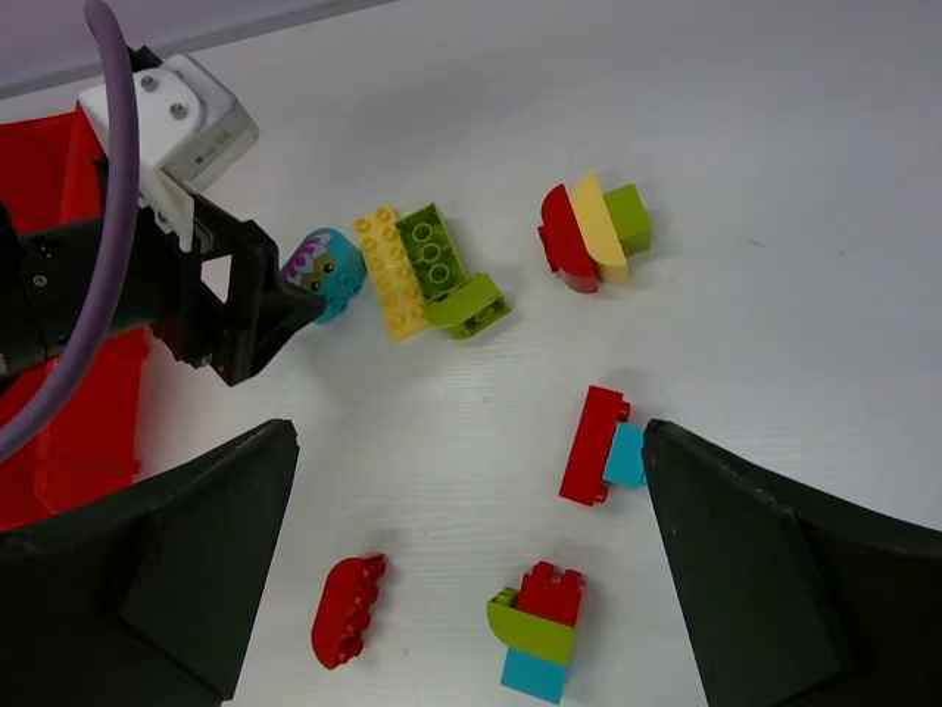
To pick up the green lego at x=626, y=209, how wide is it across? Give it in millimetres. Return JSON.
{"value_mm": 20}
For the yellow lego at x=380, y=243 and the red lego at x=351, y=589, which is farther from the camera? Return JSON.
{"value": "yellow lego"}
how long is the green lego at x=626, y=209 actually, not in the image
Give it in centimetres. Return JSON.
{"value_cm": 3.8}
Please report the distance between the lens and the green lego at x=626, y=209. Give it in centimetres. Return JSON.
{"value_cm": 33.6}
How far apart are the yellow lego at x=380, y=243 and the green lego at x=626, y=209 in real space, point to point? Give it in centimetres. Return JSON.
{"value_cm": 16.5}
